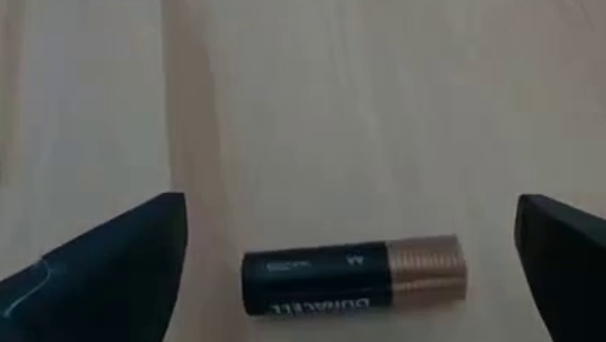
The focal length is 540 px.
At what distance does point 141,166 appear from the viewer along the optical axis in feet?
0.485

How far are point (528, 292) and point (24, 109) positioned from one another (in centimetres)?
14.4

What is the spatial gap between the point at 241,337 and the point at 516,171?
0.255 ft

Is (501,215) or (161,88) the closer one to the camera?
(501,215)

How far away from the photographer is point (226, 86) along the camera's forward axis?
0.154 meters

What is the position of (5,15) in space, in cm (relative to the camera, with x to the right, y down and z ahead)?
(-9.8, -5.1, 17.3)

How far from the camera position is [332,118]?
147 millimetres

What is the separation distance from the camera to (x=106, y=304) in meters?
0.075

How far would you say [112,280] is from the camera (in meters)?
0.077

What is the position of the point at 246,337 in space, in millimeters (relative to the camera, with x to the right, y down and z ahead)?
(-13, 38, 129)

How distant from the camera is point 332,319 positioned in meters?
0.129

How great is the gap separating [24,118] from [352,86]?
0.096 m

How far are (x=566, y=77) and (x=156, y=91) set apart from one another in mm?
114

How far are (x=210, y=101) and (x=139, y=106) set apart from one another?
0.021 metres

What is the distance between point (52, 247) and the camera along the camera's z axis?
142 mm

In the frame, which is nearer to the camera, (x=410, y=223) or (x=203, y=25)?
(x=410, y=223)

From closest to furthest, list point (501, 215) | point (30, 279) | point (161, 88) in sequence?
point (30, 279) → point (501, 215) → point (161, 88)

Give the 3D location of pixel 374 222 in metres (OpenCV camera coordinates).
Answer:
(0.017, 0.012, 0.136)

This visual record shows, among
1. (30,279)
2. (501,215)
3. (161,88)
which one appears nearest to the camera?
(30,279)

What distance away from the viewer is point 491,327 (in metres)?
0.125

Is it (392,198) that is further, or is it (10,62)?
(10,62)

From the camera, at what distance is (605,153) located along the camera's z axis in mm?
136

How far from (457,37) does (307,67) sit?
0.044 m
